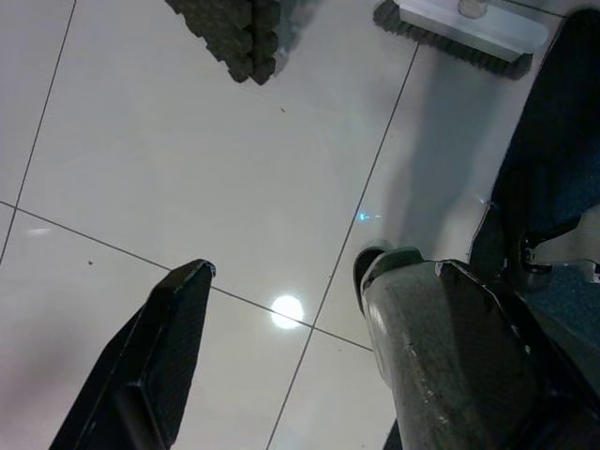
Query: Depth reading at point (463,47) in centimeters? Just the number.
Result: 59.9
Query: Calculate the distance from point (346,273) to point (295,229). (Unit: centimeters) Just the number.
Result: 11.3
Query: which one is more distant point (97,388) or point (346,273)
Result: point (346,273)
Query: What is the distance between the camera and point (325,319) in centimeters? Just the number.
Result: 65.6
